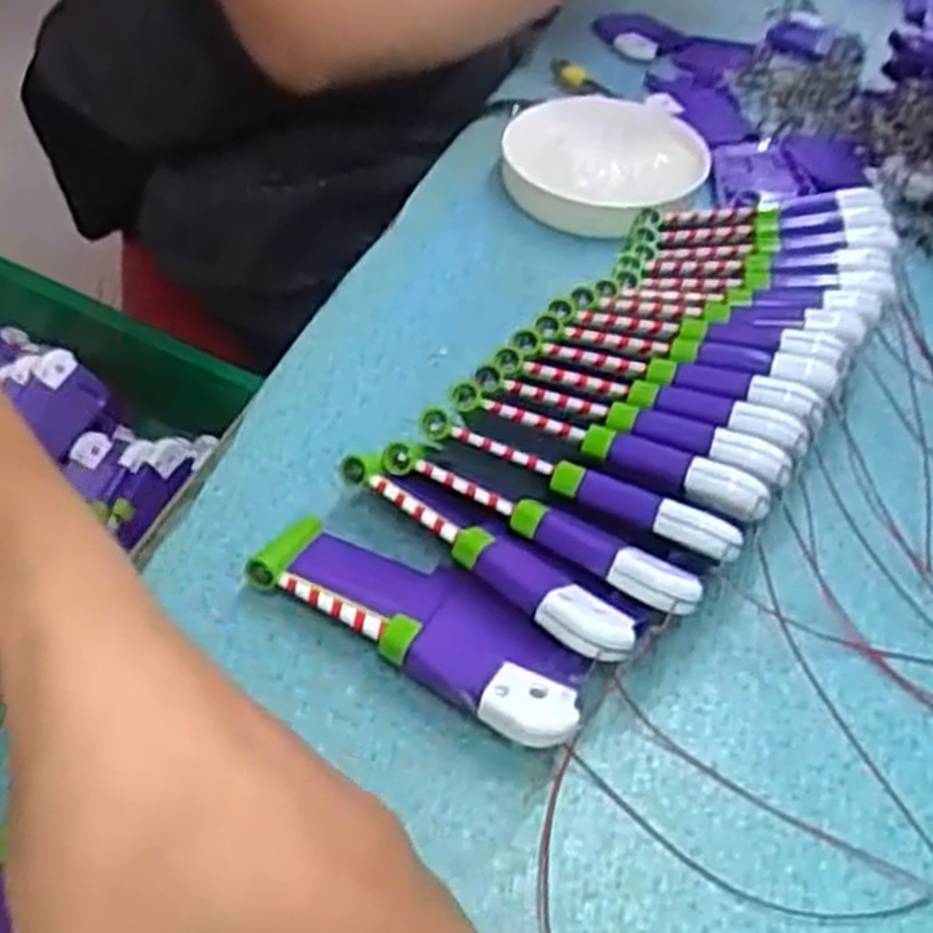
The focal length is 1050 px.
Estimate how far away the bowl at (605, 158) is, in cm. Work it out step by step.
Edges: (501, 166), (711, 166)
Physical size ≈ 11.1 cm
Apparent size = 711 - 501 = 210 px
Depth = focal length * physical size / apparent size = 1050 * 11.1 / 210 = 55.5 cm
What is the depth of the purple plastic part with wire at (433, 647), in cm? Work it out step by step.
Edges: (278, 535), (580, 721)
Physical size ≈ 11.9 cm
Apparent size = sqrt((580 - 278)^2 + (721 - 535)^2) = 355 px
Depth = focal length * physical size / apparent size = 1050 * 11.9 / 355 = 35.2 cm
